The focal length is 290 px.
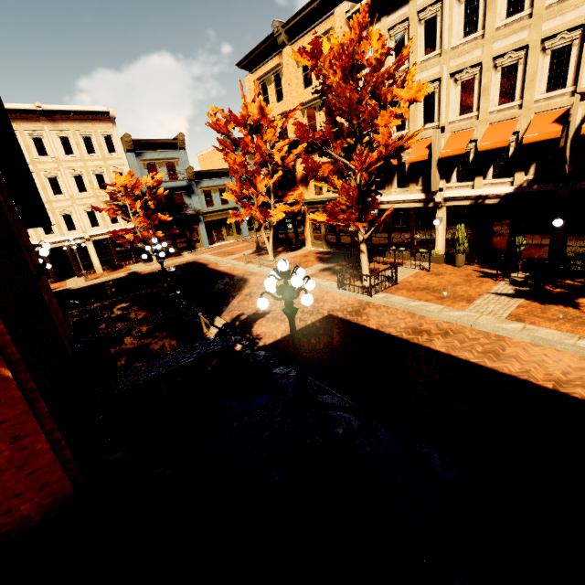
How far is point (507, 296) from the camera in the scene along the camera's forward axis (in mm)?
11250

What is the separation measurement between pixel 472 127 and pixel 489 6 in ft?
14.0

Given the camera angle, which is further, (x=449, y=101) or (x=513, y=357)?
(x=449, y=101)

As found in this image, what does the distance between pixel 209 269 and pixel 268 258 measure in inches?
186

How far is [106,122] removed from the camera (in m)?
25.7

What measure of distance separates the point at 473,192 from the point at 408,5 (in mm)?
9476

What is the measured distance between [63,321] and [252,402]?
11522 millimetres

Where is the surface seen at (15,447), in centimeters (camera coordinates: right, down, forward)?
(-479, 268, 507)

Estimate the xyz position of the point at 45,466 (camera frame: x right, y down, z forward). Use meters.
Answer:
(-4.55, 3.21, 5.39)

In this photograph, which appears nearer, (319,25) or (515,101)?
(515,101)

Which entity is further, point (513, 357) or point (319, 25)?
point (319, 25)

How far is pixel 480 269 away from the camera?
1456 cm

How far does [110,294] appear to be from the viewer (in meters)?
20.1

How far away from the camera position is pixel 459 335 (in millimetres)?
9461

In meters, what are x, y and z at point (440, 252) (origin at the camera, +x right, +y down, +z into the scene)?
(8.37, -2.25, 16.58)

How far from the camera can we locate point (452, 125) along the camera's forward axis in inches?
562

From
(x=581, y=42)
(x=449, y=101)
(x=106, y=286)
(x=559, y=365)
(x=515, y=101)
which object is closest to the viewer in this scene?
(x=559, y=365)

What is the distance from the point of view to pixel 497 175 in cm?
1351

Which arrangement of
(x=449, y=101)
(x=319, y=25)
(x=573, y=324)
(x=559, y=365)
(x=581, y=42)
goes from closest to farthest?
(x=559, y=365) < (x=573, y=324) < (x=581, y=42) < (x=449, y=101) < (x=319, y=25)

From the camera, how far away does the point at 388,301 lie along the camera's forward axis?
1235cm

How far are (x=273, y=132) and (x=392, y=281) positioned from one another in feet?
39.1

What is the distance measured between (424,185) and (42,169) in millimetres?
28806

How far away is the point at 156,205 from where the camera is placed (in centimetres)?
2906
